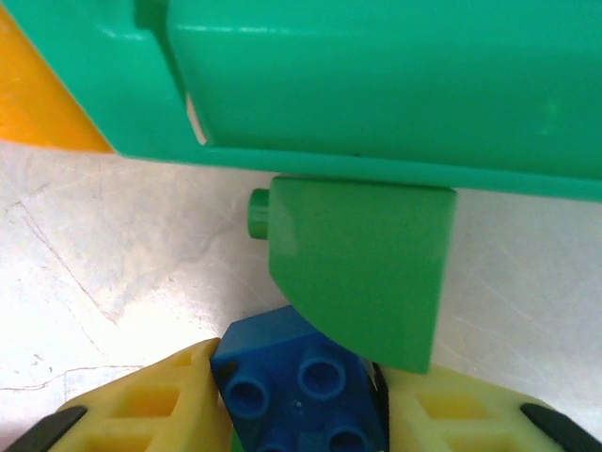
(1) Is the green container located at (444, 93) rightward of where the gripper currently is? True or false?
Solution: true
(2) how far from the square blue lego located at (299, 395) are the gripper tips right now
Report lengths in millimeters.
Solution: 16
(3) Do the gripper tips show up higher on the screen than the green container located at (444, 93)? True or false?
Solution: false
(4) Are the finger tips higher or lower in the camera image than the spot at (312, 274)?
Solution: lower
